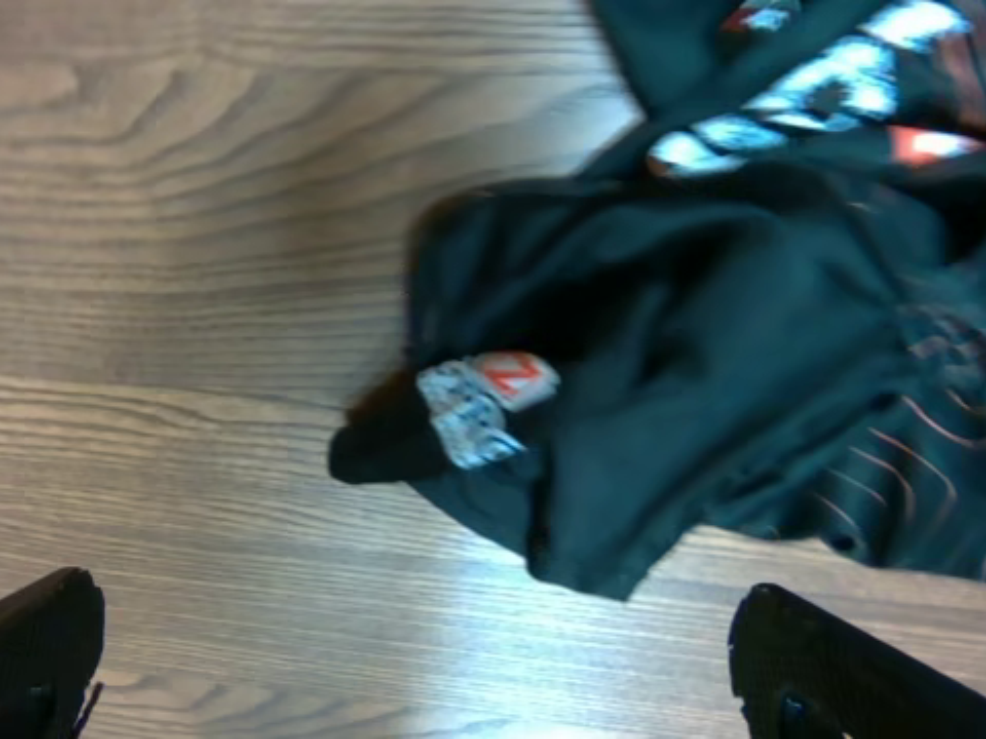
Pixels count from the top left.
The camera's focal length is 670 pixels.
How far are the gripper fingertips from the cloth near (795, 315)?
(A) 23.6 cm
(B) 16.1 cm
(B) 16.1 cm

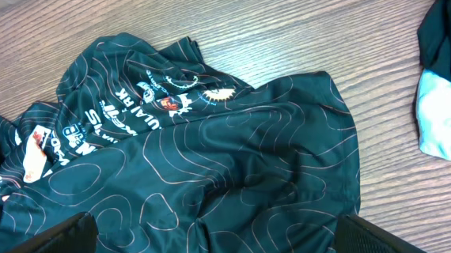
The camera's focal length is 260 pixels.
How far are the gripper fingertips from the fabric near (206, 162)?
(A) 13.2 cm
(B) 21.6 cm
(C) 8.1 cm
(B) 21.6 cm

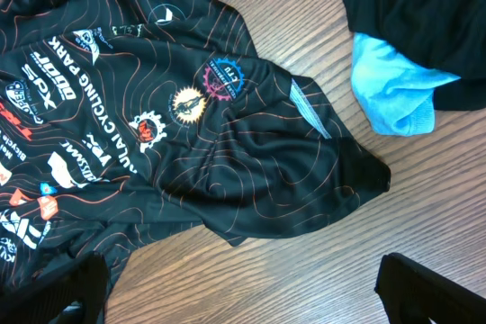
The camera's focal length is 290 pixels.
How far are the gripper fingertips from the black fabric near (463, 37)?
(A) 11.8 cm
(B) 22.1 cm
(B) 22.1 cm

